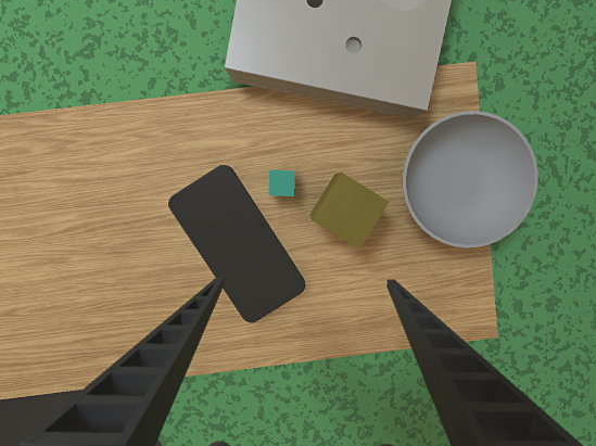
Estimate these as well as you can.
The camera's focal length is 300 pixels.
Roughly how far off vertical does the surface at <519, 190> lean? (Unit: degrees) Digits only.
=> 30
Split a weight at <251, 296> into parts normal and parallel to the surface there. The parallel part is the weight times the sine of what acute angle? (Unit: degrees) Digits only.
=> 0
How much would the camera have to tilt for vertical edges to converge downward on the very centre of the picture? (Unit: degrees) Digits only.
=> 7
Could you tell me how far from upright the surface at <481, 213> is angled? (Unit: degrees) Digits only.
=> 55
